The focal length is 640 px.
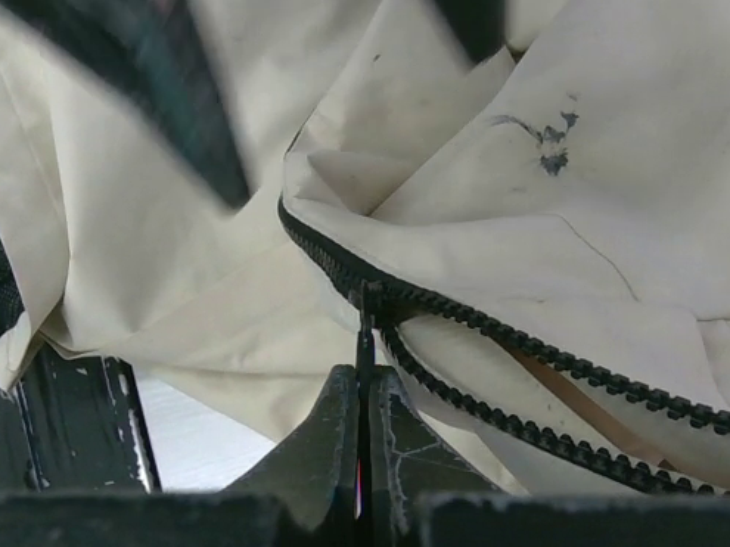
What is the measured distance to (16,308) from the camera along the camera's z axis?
308 mm

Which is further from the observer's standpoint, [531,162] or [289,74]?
[289,74]

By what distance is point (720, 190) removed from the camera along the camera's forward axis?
0.593 feet

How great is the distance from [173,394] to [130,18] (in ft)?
0.892

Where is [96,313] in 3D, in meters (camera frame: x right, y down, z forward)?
(-0.121, 0.018, 0.289)

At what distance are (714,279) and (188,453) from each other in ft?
0.878

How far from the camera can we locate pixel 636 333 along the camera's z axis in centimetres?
14.8

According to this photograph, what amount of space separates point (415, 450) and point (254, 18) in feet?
0.843

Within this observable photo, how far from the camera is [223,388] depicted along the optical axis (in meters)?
0.323

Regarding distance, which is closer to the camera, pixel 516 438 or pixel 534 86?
pixel 516 438

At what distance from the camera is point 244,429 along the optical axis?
0.332 m

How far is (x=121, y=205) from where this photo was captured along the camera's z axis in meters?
0.284

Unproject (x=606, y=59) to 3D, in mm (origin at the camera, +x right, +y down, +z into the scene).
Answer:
(76, -67, 201)

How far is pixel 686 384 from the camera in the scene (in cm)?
14.3

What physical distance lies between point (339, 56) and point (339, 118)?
0.161ft

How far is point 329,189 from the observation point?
0.253 metres

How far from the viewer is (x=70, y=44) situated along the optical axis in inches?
4.85

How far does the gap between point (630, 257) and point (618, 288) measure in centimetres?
1.3

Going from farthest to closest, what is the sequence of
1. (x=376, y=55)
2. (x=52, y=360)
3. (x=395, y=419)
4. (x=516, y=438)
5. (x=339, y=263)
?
(x=52, y=360), (x=376, y=55), (x=339, y=263), (x=516, y=438), (x=395, y=419)

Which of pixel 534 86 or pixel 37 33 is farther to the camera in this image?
pixel 534 86

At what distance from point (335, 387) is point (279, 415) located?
8.10 inches

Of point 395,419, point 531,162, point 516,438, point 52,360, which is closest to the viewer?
point 395,419

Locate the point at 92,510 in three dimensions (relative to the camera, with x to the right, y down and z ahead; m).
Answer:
(-0.015, 0.013, 0.034)
